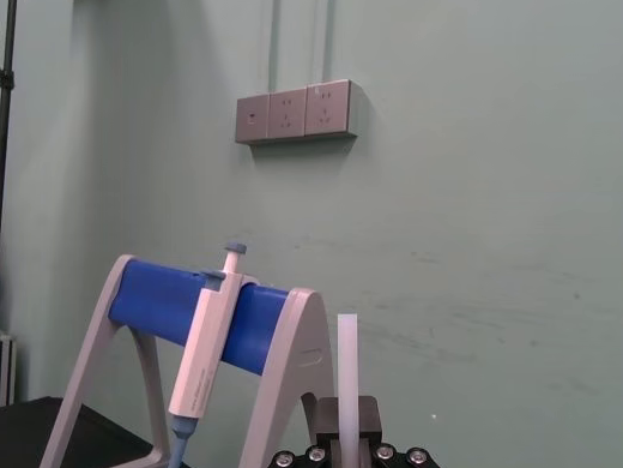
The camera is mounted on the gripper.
Operator: Point 508,198 and point 206,214: distance? Measure in mm.
Robot: 630 millimetres
Operator: For this image, determine the depth of point 497,306. Measure in mm.
Robot: 648 millimetres
Operator: Depth to point 23,82, please. Measure in mm.
Robot: 1663 millimetres
Operator: What's the distance from my viewpoint to point 206,214? Measure in mm.
Robot: 1030 millimetres
Operator: Which lies at the greater depth: point 205,112 or point 54,329?
Robot: point 54,329
Operator: Kindly provide the distance between point 518,317 and point 205,112. Measure in mm.
Robot: 766 millimetres
